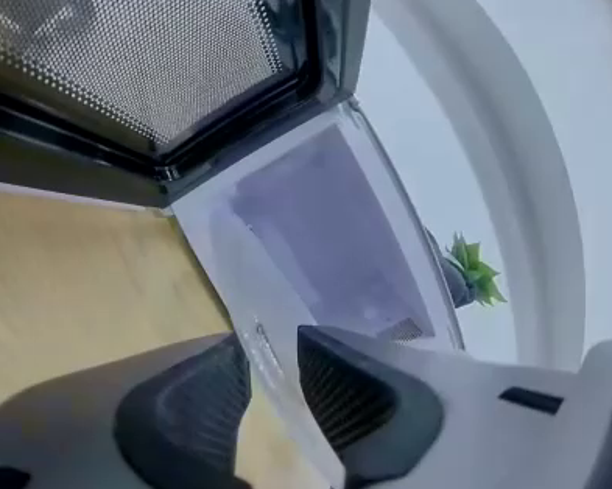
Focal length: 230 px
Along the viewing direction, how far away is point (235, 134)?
186 mm
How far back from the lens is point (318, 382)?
95 mm
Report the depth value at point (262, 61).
143 mm
